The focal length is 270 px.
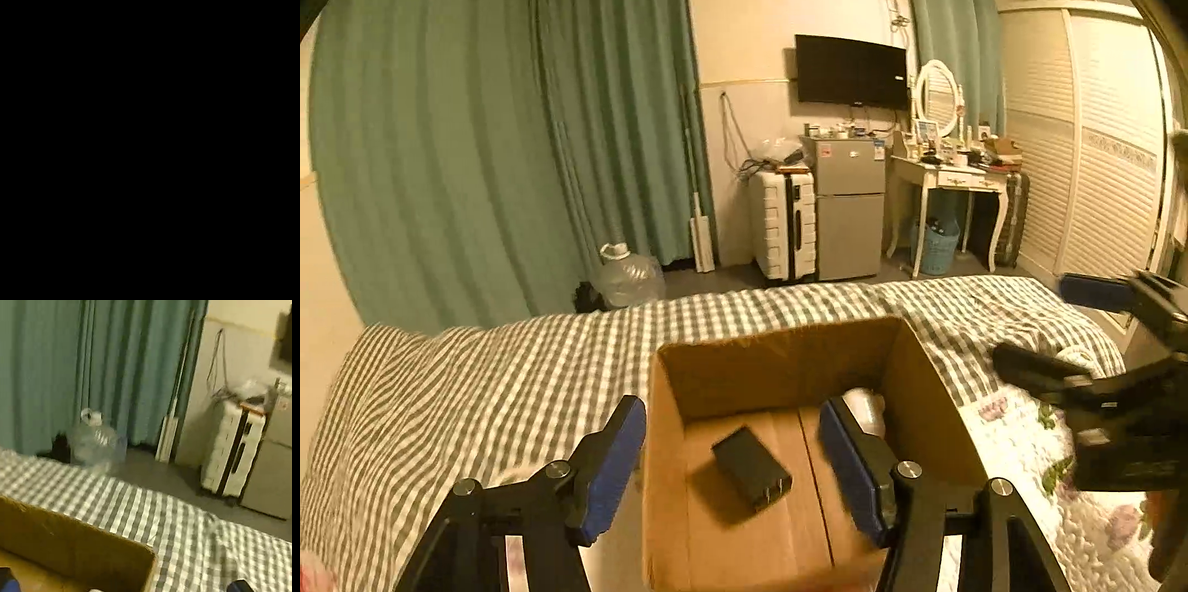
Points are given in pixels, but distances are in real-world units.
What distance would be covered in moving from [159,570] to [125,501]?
0.437 feet

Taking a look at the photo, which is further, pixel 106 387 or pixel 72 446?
pixel 106 387

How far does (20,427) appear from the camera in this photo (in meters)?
1.600

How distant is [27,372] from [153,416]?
41.48 inches

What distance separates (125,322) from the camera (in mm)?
1992

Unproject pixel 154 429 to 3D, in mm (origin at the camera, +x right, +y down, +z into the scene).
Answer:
(73, -132, 2243)

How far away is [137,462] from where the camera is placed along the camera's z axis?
2.141 meters

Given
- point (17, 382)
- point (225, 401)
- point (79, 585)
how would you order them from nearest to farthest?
point (79, 585) < point (17, 382) < point (225, 401)

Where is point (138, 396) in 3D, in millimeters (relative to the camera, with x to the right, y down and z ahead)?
(-55, -391, 2147)

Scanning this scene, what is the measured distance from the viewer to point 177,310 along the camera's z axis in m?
1.858

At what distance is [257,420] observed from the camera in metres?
1.514

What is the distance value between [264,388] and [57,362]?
4.633 ft

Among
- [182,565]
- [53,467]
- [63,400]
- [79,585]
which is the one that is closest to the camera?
[79,585]

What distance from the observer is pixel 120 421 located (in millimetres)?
2268

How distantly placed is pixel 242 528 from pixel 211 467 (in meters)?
1.278

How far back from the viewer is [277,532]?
1573 mm

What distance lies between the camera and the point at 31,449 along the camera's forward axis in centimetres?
177.6

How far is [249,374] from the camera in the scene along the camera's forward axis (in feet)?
5.990

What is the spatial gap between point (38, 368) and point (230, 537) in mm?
1646

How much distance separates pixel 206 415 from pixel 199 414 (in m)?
0.055

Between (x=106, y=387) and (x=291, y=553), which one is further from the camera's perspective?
(x=106, y=387)

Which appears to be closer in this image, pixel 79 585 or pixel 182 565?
pixel 79 585

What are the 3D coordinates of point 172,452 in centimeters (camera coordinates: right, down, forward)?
(22.1, 5.2, 224.7)
